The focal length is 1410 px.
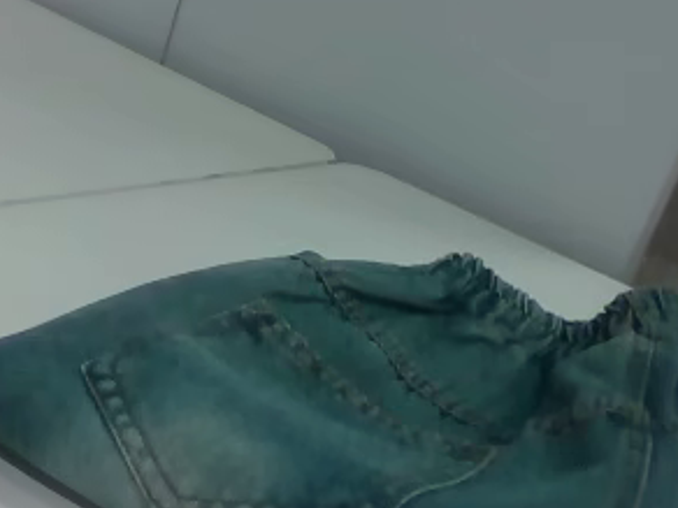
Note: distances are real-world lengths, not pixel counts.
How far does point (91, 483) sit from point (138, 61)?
65.1 cm

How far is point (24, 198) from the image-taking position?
0.694m

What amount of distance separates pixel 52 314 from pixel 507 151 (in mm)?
482

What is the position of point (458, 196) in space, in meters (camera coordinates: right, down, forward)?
(0.084, -0.041, 1.006)

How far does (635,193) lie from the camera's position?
0.952 metres

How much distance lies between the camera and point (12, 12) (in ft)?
3.505

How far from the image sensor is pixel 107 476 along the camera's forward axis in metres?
0.444

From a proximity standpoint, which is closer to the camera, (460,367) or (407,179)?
(460,367)

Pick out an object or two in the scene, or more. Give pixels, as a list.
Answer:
- shorts (323, 458)

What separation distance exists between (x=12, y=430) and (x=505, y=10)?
0.604 metres

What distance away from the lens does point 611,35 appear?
944mm

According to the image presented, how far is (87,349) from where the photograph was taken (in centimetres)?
47.7

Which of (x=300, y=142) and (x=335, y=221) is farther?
(x=300, y=142)

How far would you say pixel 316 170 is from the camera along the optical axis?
937 millimetres

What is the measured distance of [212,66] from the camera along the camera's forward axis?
107.8cm

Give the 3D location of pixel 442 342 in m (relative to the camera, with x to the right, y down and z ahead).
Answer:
(0.042, 0.036, 0.575)

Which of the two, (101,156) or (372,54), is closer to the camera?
(101,156)

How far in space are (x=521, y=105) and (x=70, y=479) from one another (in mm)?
595
